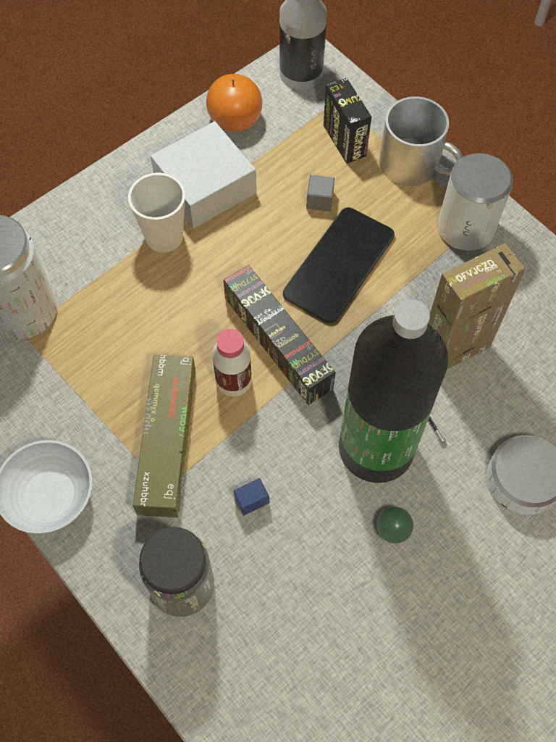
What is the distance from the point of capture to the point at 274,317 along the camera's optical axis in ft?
3.624

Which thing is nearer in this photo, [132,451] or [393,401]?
[393,401]

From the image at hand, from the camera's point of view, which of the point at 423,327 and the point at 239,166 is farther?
the point at 239,166

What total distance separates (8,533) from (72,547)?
1.006 m

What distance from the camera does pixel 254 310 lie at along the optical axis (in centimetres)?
110.8

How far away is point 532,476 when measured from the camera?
1.032 metres

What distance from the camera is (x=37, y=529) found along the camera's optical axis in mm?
1019

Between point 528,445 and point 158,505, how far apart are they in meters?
0.415

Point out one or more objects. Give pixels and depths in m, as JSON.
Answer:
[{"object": "can", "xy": [474, 201], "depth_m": 1.105}]

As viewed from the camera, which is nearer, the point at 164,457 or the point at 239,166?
the point at 164,457

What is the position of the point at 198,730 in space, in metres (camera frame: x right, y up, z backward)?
(-0.080, -0.363, -0.949)

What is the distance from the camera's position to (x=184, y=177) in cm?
118.7

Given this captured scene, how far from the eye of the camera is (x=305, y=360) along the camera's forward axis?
1.080 metres

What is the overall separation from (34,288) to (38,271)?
2.0 cm

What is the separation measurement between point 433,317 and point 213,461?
298mm

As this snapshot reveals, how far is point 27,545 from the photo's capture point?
1.955m

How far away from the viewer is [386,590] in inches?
39.81

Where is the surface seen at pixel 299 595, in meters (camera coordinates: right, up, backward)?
(0.023, -0.241, -1.009)
